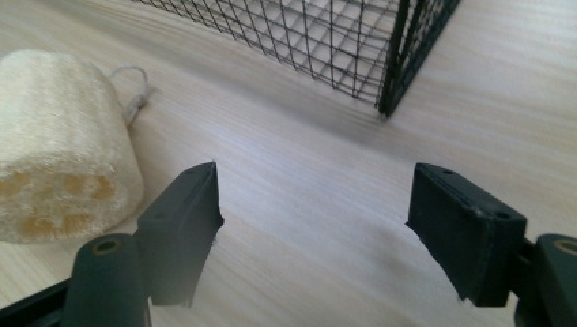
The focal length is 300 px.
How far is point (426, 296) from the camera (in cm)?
12.2
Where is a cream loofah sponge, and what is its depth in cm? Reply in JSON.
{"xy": [71, 180], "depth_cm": 11.9}
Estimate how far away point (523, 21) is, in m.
0.17
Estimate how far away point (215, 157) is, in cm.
16.5
